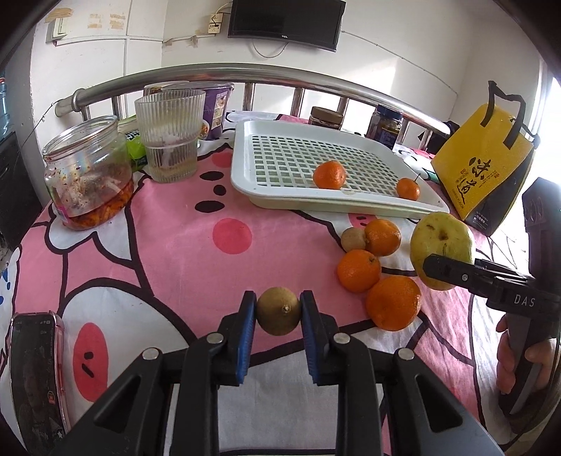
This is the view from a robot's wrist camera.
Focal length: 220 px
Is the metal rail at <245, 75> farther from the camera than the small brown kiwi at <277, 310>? yes
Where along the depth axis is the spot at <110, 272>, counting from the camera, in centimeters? 13.9 centimeters from the camera.
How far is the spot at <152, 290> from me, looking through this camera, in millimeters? Depth: 140 millimeters.
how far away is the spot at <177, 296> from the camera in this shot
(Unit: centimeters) 14.3 centimeters, roughly.
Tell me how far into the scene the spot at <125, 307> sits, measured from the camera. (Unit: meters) Depth: 0.124 meters.
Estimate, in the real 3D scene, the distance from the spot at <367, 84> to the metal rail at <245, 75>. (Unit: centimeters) ~139.5 centimeters
